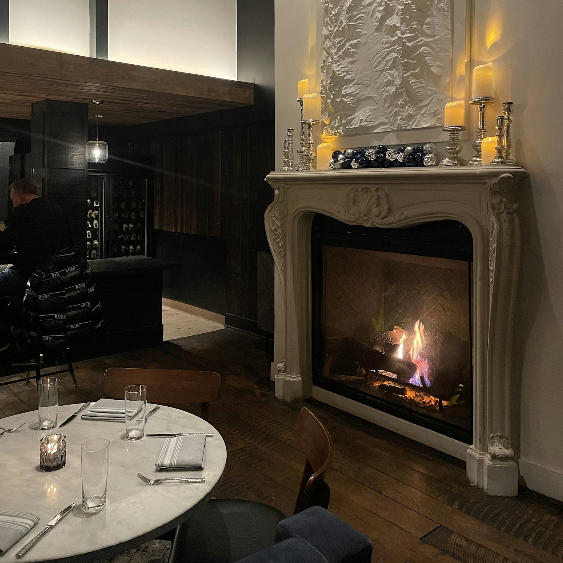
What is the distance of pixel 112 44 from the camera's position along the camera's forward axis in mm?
5316

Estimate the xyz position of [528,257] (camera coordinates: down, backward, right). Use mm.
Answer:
(-123, -2951, 1273)

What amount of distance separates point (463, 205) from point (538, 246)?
1.42ft

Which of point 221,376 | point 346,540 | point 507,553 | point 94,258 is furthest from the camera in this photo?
point 94,258

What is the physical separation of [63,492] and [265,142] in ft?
15.4

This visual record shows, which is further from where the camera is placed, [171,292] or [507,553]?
[171,292]

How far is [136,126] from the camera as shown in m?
8.20

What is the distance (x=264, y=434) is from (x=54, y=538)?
2.41 meters

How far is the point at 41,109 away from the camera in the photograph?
5621 mm

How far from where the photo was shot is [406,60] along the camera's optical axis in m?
3.39

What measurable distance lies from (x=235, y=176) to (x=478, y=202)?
3748 mm

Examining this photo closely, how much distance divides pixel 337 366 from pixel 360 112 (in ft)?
5.94

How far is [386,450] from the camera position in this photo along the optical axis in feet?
11.5

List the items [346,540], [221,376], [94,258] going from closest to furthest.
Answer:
1. [346,540]
2. [221,376]
3. [94,258]

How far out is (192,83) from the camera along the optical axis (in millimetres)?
5266

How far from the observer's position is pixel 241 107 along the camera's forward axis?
6.05 m

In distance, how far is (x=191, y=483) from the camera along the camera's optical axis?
1659 millimetres

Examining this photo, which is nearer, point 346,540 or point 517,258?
point 346,540

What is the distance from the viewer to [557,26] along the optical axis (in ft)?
9.04

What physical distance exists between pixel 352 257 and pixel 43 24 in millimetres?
3375

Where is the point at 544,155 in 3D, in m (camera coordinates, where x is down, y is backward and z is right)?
(-0.63, -2.85, 1.31)

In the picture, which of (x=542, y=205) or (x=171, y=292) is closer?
(x=542, y=205)

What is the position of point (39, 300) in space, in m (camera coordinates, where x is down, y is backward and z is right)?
(0.14, -4.10, -1.74)
